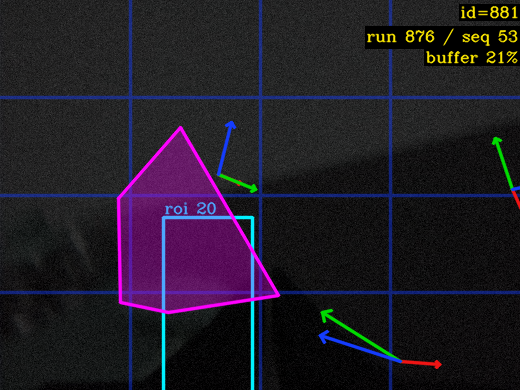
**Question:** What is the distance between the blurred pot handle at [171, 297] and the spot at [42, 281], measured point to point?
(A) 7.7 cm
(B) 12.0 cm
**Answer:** (B)

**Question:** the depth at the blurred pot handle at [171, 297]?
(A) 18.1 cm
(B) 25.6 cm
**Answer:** (B)

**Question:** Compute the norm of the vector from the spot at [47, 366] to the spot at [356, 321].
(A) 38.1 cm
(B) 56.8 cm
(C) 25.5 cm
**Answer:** (C)

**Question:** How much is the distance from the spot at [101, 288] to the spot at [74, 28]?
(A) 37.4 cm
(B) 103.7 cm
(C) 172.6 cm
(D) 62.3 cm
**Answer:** (D)

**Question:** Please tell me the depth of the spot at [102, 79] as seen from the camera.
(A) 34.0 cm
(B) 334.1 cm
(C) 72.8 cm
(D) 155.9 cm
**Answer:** (C)

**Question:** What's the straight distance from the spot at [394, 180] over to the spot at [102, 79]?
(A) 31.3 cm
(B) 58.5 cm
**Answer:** (B)

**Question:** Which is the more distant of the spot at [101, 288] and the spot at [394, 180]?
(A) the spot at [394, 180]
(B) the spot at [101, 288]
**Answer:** (A)

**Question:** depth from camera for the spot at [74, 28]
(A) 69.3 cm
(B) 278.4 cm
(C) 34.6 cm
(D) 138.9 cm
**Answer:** (A)

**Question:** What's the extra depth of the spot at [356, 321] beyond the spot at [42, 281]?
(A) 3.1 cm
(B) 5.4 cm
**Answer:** (B)

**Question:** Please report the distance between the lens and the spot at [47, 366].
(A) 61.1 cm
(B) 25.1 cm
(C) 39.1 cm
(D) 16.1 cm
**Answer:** (B)

